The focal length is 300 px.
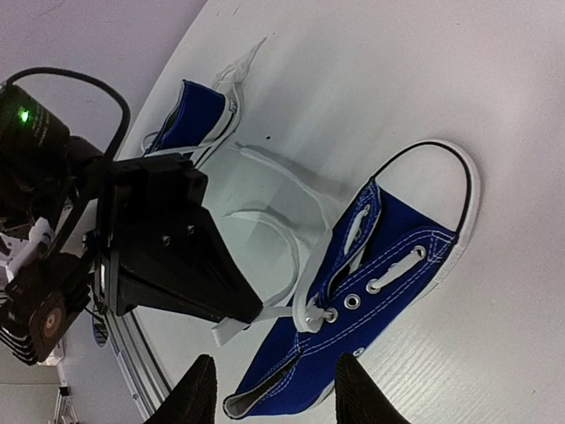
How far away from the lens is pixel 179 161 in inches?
7.16

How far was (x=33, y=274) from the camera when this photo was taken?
0.334ft

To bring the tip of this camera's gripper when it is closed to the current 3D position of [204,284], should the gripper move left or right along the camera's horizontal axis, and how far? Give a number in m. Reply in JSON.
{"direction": "left", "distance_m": 0.040}

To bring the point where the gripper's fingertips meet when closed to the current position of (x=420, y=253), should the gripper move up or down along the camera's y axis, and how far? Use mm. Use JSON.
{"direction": "up", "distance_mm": 27}

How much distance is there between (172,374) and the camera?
35.7 centimetres

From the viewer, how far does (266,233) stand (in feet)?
0.995

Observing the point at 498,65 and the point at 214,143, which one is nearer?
the point at 498,65

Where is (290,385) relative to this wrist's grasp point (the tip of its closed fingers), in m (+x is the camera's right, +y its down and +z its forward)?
(0.007, 0.067, 0.092)

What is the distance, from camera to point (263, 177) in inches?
12.63

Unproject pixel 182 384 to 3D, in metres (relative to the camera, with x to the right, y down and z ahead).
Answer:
(-0.026, 0.048, 0.072)

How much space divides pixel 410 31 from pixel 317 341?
0.286 meters

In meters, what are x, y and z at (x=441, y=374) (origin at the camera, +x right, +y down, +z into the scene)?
(0.119, 0.117, 0.175)

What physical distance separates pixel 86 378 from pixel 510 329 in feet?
2.546

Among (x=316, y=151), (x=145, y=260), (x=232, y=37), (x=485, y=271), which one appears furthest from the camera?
(x=232, y=37)

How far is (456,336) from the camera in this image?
0.579 feet

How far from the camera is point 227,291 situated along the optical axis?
6.32 inches

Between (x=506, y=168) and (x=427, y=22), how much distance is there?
16.4 centimetres

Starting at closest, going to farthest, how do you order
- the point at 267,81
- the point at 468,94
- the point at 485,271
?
the point at 485,271 → the point at 468,94 → the point at 267,81

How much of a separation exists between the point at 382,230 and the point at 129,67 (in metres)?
0.600

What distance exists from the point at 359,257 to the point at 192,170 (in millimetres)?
120

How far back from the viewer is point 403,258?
170 millimetres

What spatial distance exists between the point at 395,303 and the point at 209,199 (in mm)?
264

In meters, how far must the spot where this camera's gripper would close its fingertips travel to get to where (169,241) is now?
0.100

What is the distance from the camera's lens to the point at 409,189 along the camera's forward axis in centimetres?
18.2

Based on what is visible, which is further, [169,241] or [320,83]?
[320,83]

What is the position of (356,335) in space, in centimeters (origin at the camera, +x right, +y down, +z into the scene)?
(5.0, 7.6, 17.5)

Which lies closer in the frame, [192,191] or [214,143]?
[192,191]
